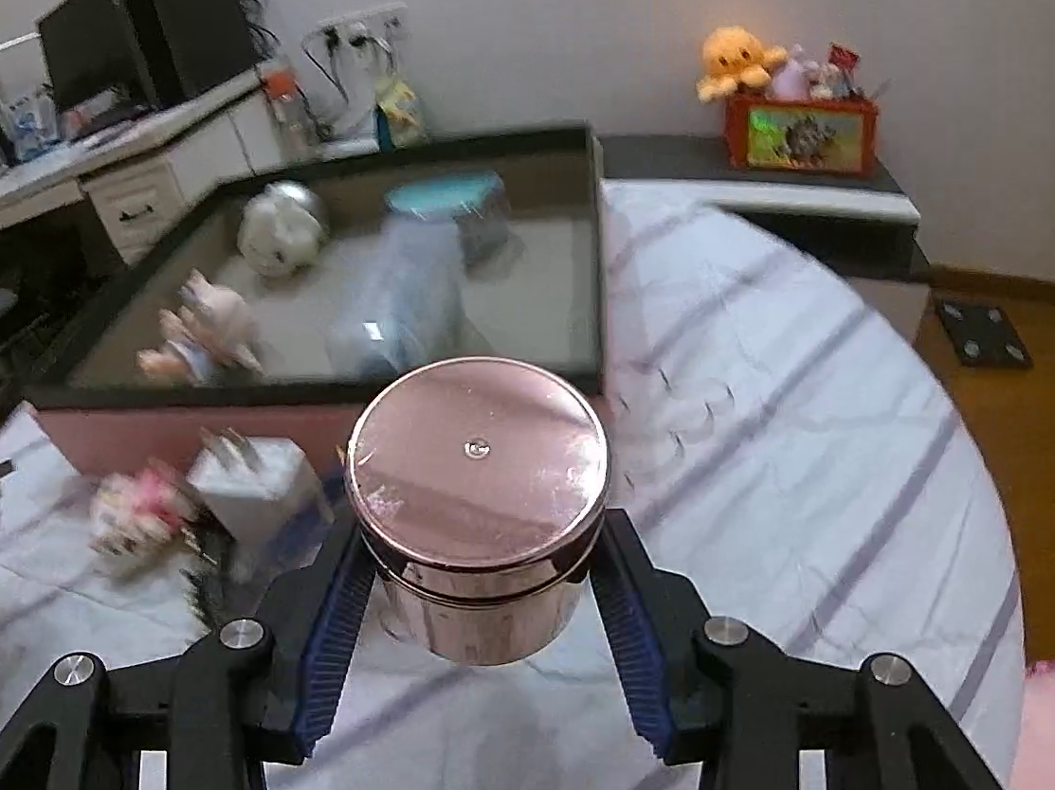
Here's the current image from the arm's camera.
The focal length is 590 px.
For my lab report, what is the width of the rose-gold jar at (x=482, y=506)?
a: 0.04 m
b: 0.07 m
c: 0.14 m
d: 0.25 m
a

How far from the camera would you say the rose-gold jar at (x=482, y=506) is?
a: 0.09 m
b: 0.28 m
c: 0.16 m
a

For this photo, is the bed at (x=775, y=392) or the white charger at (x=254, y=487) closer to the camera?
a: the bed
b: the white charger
b

